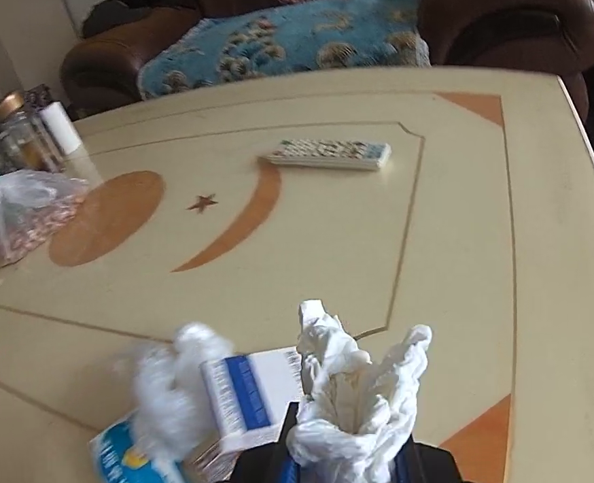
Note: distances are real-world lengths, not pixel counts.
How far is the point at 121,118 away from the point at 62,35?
217.6 cm

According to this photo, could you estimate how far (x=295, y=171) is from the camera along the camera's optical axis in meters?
0.50

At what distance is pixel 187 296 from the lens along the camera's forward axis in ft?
1.31

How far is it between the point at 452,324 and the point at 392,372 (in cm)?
22.1

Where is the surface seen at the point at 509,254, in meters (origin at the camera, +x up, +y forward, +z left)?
(-0.006, 0.338, -0.187)

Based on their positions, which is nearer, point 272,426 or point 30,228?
point 272,426

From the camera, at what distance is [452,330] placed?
0.981 feet

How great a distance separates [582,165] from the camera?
40.1cm

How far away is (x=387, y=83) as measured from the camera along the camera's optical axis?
0.64 m

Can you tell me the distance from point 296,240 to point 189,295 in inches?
4.67

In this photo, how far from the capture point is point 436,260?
353 mm

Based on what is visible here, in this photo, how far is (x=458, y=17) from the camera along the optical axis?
0.90 metres

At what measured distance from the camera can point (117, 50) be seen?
1334mm

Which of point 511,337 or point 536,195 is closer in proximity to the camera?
point 511,337

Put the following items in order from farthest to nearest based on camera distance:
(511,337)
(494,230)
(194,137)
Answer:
(194,137)
(494,230)
(511,337)

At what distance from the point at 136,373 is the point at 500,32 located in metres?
1.06

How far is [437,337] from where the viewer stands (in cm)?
30.0

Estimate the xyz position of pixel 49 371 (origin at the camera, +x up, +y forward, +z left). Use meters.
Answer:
(-0.127, 0.382, 0.274)

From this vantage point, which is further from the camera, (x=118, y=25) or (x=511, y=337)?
(x=118, y=25)

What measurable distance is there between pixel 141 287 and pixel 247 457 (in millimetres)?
372

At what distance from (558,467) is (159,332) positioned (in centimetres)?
35.4

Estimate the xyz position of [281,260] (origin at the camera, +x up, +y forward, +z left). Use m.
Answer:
(-0.018, 0.401, 0.015)

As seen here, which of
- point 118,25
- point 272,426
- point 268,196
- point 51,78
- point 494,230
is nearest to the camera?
point 272,426
